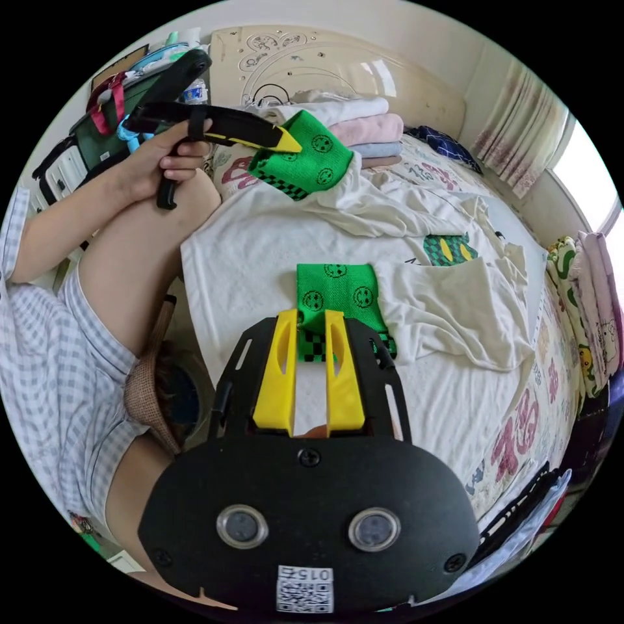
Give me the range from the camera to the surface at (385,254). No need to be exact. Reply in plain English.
The range from the camera to the surface at (385,254) is 15 inches.
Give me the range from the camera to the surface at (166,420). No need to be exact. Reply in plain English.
The range from the camera to the surface at (166,420) is 17 inches.
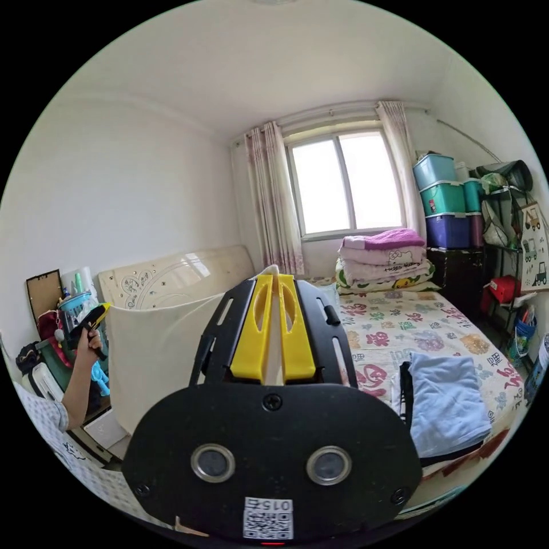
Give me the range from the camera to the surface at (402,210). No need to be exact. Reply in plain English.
The range from the camera to the surface at (402,210) is 104 inches.
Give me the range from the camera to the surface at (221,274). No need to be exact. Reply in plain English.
The range from the camera to the surface at (221,274) is 122 inches.
